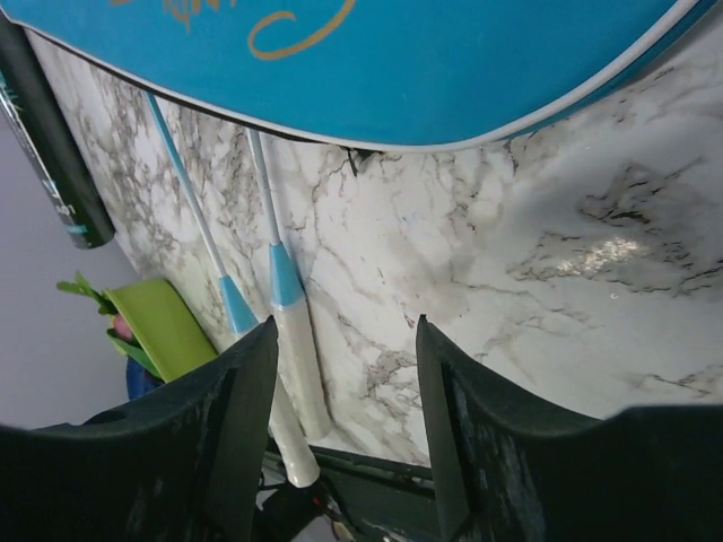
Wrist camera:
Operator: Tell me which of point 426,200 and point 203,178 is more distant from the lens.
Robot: point 203,178
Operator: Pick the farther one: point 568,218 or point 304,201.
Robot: point 304,201
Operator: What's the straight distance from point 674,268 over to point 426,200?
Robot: 3.7 inches
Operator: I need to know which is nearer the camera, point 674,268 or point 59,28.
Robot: point 674,268
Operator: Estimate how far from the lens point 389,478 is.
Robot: 15.6 inches
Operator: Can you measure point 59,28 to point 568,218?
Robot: 16.1 inches
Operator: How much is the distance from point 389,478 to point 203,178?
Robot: 12.0 inches
